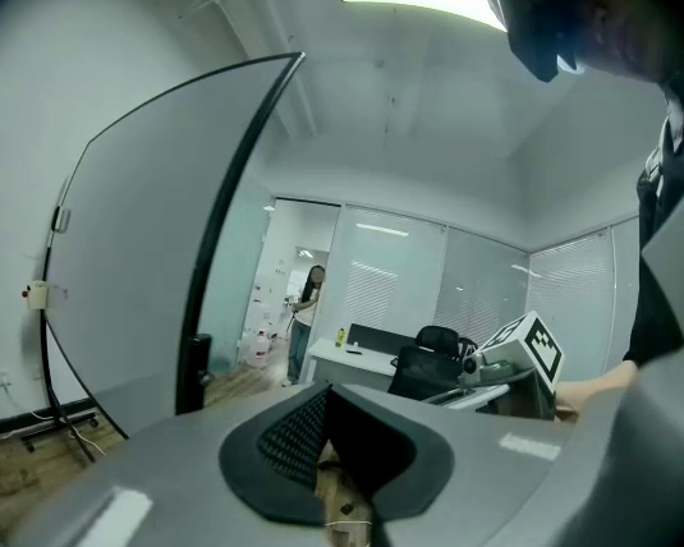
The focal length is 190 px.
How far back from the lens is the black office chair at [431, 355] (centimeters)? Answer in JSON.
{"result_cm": 130.3}
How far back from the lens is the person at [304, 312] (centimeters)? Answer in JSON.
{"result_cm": 223.5}
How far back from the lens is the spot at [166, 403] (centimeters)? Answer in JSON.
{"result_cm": 25.7}
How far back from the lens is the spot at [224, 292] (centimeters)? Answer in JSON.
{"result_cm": 194.3}
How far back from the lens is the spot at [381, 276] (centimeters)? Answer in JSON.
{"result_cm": 216.0}
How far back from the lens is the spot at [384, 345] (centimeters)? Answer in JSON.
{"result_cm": 199.7}
